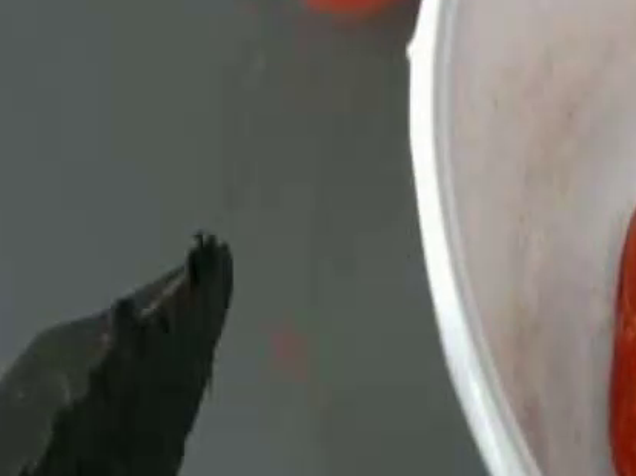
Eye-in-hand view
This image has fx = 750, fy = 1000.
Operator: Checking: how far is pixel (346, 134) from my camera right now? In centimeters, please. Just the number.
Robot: 26.0
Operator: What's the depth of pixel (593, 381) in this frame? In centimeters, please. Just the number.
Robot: 21.1
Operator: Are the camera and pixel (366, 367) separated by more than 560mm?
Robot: no
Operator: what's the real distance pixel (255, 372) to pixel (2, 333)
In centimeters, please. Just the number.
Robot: 8.2
